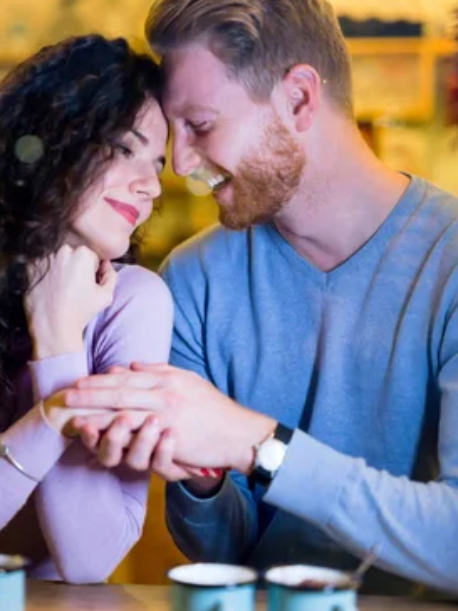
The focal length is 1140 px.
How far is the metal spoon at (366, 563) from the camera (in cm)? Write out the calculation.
Opposite edges: (379, 545), (352, 586)
Physical span across the line of sight ≈ 5.6 cm
Span in the image = √((379 - 352)² + (586 - 545)²) = 49 px
Distance = focal length · physical span / span in the image = 1140 · 5.6 / 49 = 130.3 cm
